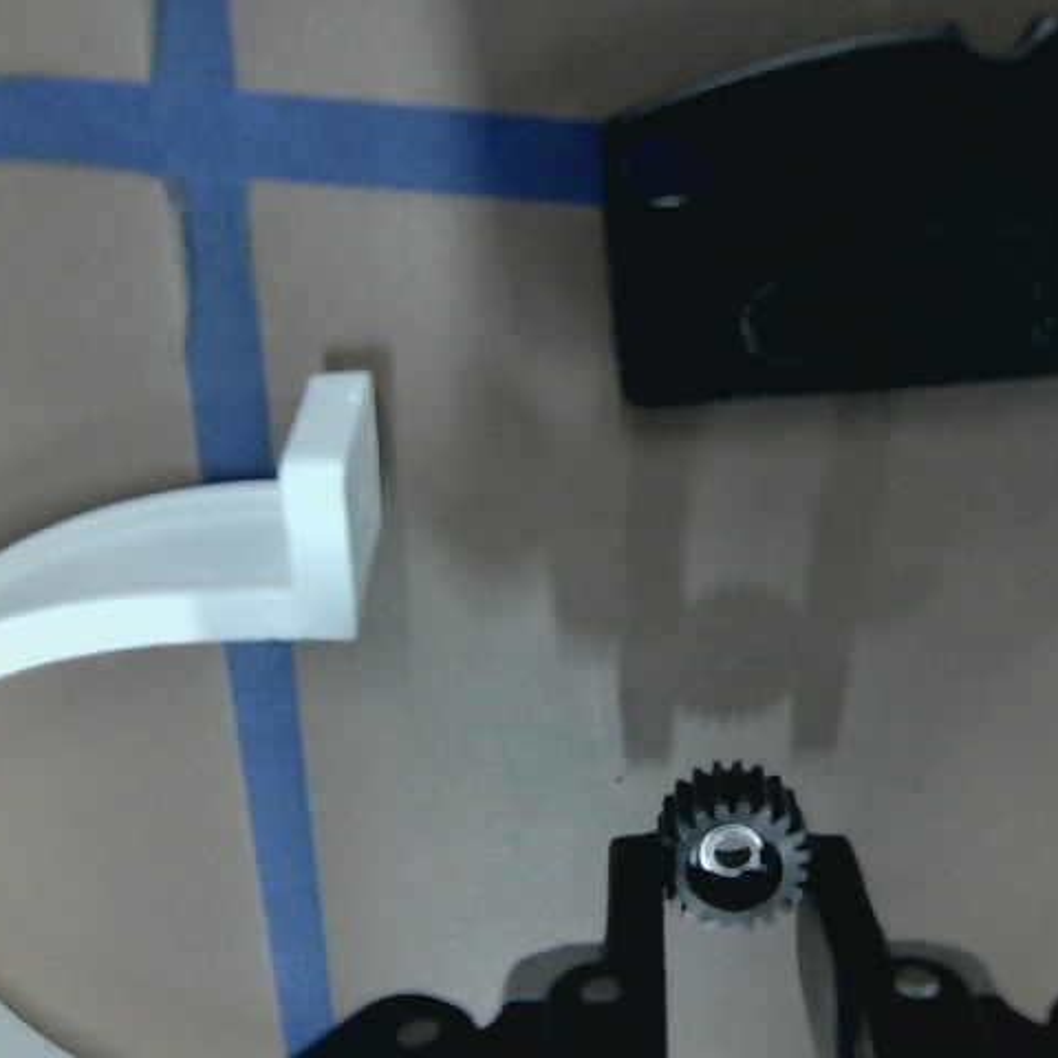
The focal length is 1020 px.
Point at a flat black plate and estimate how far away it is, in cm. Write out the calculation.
Location: (975, 208)
Edge pixels: (968, 49), (994, 381)
Size in the image = √((994 − 968)² + (381 − 49)²) = 333 px
Actual size ≈ 3.8 cm
Depth = focal length × actual size ÷ size in the image = 1020 × 3.8 ÷ 333 = 11.6 cm
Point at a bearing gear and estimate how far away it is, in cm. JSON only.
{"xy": [735, 849], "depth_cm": 14.9}
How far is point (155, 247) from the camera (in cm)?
12.4
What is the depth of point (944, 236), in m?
0.119
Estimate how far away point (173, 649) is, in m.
0.153
